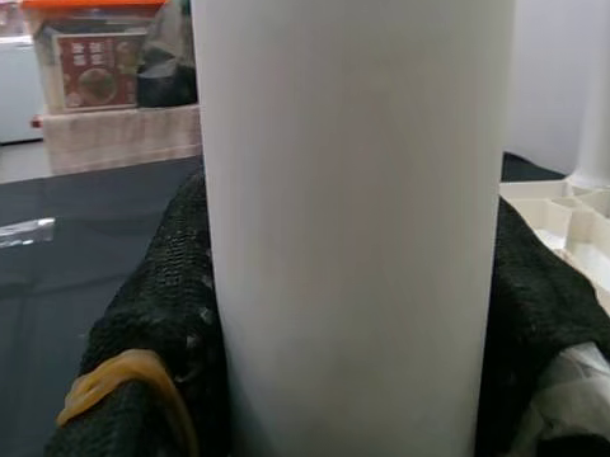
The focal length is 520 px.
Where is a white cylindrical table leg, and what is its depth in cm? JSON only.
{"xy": [352, 151], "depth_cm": 5.6}
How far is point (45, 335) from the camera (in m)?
0.380
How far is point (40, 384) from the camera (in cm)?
33.3
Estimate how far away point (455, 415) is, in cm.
6.0
